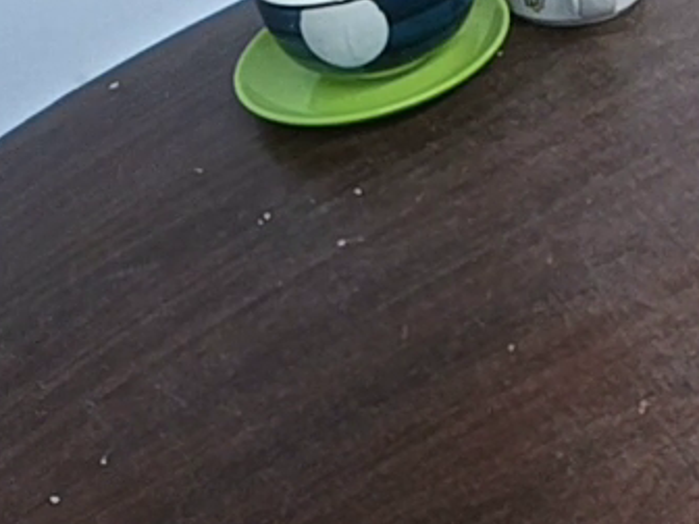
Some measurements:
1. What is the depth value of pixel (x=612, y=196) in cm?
26.4 cm
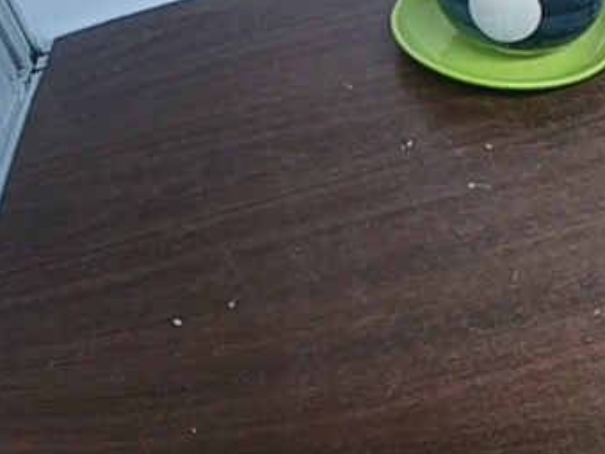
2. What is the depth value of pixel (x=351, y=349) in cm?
24.5 cm
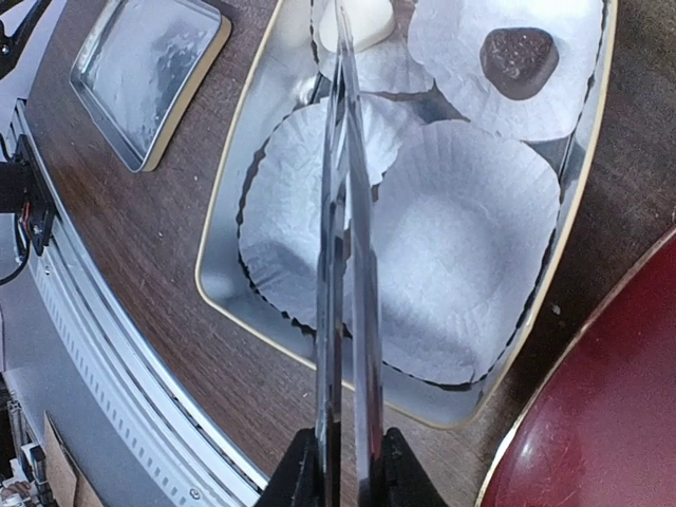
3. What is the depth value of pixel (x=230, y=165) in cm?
13.1 cm
